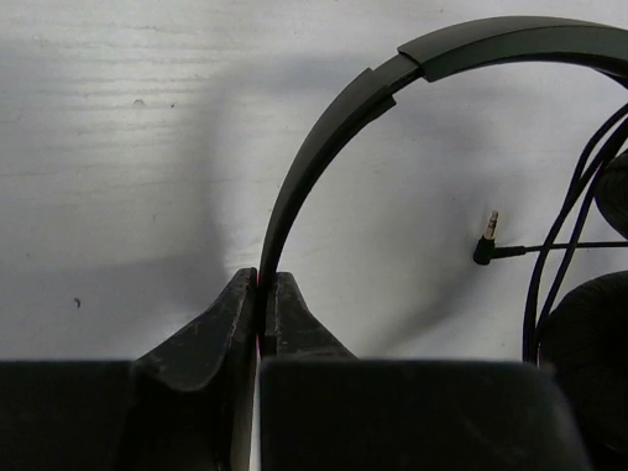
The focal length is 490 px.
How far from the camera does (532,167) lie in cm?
24.6

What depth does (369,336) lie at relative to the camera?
21.2 centimetres

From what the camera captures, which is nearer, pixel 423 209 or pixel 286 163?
pixel 286 163

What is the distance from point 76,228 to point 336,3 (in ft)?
0.380

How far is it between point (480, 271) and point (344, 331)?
81 millimetres

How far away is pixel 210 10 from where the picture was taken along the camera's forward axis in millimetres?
147

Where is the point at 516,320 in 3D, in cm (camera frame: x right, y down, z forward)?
(10.8, 4.6, 26.7)

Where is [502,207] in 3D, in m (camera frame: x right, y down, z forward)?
(0.091, -0.014, 0.240)

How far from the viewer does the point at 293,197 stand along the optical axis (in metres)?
0.114

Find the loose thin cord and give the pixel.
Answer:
(565, 247)

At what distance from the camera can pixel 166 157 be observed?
0.150m

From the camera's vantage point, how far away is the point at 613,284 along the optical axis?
0.175m

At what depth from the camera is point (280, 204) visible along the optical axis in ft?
0.395

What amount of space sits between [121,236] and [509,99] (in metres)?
0.181

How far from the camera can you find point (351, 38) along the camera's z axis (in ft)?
0.576

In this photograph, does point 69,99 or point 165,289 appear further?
point 165,289

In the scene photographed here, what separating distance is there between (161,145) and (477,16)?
14.4 cm
